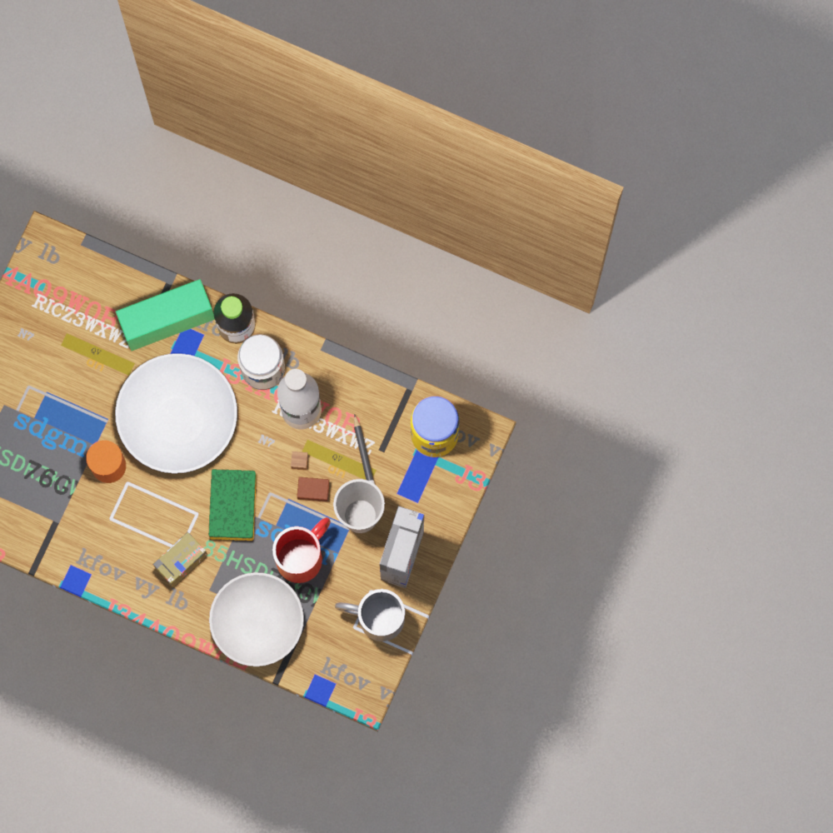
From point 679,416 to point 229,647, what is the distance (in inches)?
41.96

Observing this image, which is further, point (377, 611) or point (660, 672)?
point (660, 672)

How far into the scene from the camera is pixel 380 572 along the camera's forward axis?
454.3cm

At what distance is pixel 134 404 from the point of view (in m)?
4.648

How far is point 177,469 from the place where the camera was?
4.606 metres

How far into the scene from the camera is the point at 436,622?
17.160 ft

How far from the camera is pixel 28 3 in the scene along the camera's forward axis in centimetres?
543.0

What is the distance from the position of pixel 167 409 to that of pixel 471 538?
77.9 cm

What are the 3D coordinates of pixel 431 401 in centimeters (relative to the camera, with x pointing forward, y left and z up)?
(454.2, -2.1, 2.1)

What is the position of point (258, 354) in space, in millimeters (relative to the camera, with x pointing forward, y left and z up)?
(4579, 231, 91)

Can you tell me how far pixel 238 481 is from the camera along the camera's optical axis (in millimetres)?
4623

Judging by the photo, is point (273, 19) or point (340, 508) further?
point (273, 19)

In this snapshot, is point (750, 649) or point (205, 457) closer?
point (205, 457)

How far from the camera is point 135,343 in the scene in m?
4.650

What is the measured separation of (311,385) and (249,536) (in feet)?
0.849

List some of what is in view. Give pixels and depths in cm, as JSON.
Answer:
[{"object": "bottle", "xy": [234, 318], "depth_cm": 458.7}]

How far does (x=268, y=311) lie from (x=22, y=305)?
0.712 m

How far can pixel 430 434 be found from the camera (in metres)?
4.533
